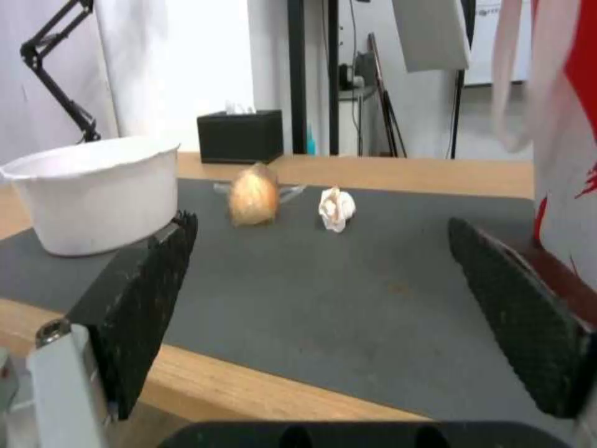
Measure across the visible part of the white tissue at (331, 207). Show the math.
True span: about 4.8 cm
Edges: (320, 201), (349, 218)
Span in pixels = sqrt((349 - 320)^2 + (218 - 201)^2) = 34 px
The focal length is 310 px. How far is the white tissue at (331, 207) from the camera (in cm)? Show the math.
Distance from the camera = focal length * true span / span in pixels = 310 * 4.8 / 34 = 43.8 cm
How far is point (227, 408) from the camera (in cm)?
22.5
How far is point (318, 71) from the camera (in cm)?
141.9
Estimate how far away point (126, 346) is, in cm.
7.7
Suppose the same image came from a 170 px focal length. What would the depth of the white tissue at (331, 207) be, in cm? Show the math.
Distance from the camera = focal length * true span / span in pixels = 170 * 4.8 / 34 = 24.0 cm
